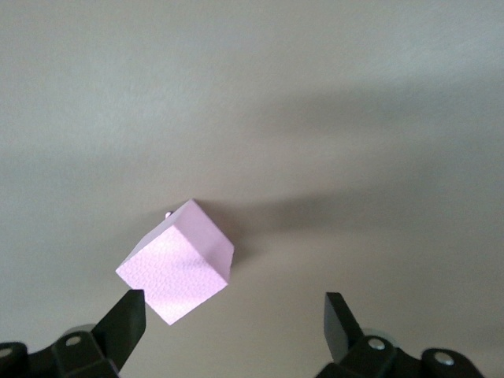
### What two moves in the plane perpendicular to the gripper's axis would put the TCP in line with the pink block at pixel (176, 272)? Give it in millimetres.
Left 46 millimeters; up 0 millimeters

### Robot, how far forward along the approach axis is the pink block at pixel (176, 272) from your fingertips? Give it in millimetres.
55 millimeters

